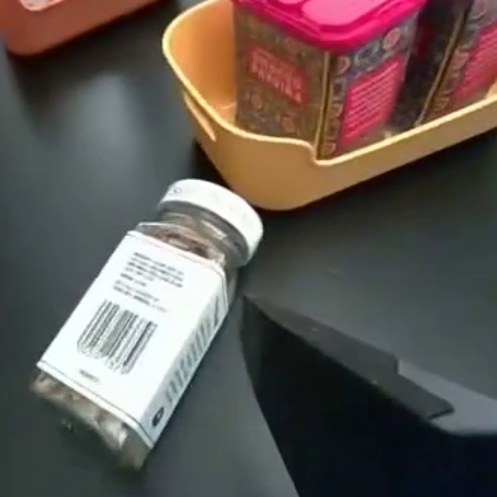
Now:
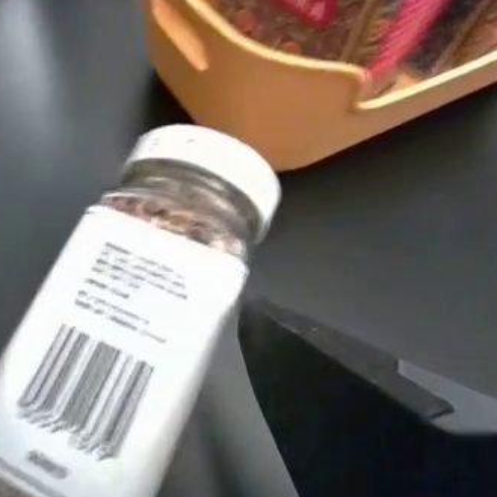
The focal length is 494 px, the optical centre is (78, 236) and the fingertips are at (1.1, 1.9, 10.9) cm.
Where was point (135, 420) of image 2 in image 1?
[142, 353]
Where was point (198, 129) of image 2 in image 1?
[202, 182]
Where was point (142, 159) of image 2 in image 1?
[167, 201]
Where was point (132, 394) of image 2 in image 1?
[142, 339]
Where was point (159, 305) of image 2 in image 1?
[164, 290]
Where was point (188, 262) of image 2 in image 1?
[185, 265]
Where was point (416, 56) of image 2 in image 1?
[396, 120]
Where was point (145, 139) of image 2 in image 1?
[171, 187]
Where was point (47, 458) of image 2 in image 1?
[88, 373]
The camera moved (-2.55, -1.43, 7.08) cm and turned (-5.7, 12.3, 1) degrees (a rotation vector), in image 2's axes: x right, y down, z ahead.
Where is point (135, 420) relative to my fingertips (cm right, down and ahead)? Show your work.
Same point in image 1: (142, 353)
Lens distortion: small
Without the rotation = (142, 353) rotated by (5.7, -12.3, -1) degrees = (37, 301)
Shift in y = 301 - 420 = -119 px
Pixels from centre = 301 - 236 = 65 px
Depth = (focal length * move down - pixels from centre * move ahead) / shift = (494 * (-1.43) - 65 * 7.08) / (-119) = (-706.42 - 460.2) / (-119) = -1166.62 / (-119) = 9.8 cm
Right of the camera = (x - centre x) * depth / focal length = (135 - 78) * 9.8 / 494 = 1.1 cm
Down from the camera = (y - centre y) * depth / focal length = (420 - 236) * 9.8 / 494 = 3.7 cm
From the fingertips = (right, down, depth) - fingertips = (1.1, 3.7, 9.8) - (1.1, 1.9, 10.9) = (0.0, 1.8, -1.1) cm
Between the fingers? maybe
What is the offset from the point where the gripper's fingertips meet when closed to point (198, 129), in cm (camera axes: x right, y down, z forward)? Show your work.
Same point in image 1: (202, 182)
Lens distortion: small
Without the rotation = (202, 182) rotated by (5.7, -12.3, -1) degrees = (93, 133)
Shift in x = 93 - 198 = -105 px
Pixels from centre = 93 - 78 = 15 px
Depth = (focal length * move right - pixels from centre * move ahead) / shift = (494 * (-2.55) - 15 * 7.08) / (-105) = (-1259.7 - 106.2) / (-105) = -1365.9 / (-105) = 13.0 cm
Right of the camera = (x - centre x) * depth / focal length = (198 - 78) * 13.0 / 494 = 3.2 cm
Down from the camera = (y - centre y) * depth / focal length = (129 - 236) * 13.0 / 494 = -2.8 cm
From the fingertips = (right, down, depth) - fingertips = (3.2, -2.8, 13.0) - (1.1, 1.9, 10.9) = (2.1, -4.7, 2.1) cm
Between the fingers? no
